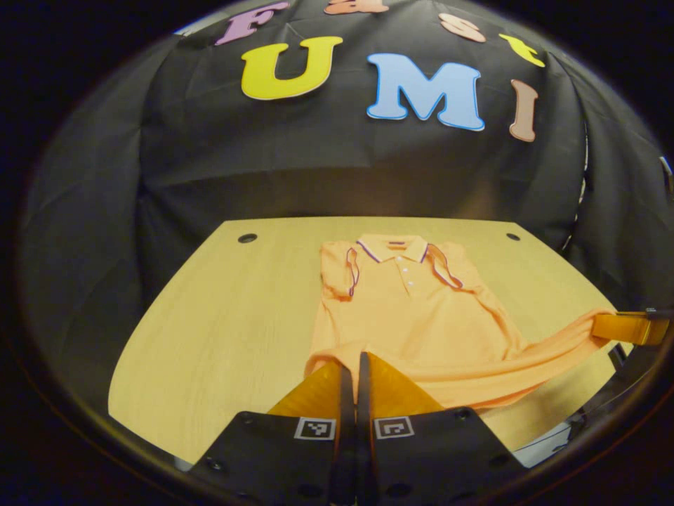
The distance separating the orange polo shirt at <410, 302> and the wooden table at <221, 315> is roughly 13 inches.
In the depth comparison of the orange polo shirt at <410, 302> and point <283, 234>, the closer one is the orange polo shirt at <410, 302>.
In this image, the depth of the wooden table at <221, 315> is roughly 14 inches.
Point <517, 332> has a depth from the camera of 10 inches.
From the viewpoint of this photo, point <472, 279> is 15 inches away.
